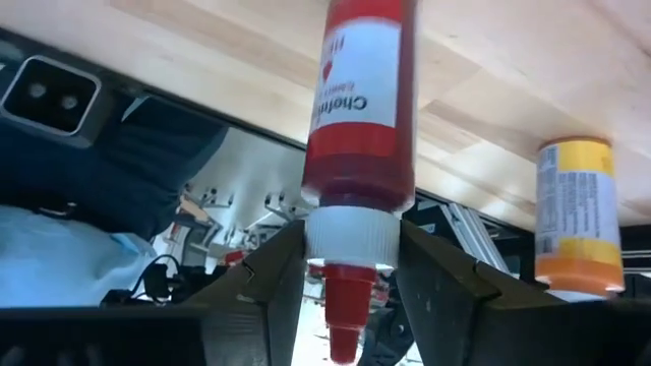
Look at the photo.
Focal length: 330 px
Input: Is the red bottle seen at (362,132) or the upright orange bottle seen at (576,220) the nearer one?
A. the upright orange bottle
B. the red bottle
Output: B.
Input: How far are the red bottle seen at (362,132) and the upright orange bottle seen at (576,220) from each other?
A. 9.2 centimeters
B. 20.4 centimeters
C. 13.7 centimeters
Output: C.
Input: wondering how long the upright orange bottle seen at (576,220) is
A. 5.6 centimeters
B. 8.0 centimeters
C. 11.4 centimeters
D. 16.2 centimeters
Output: B.
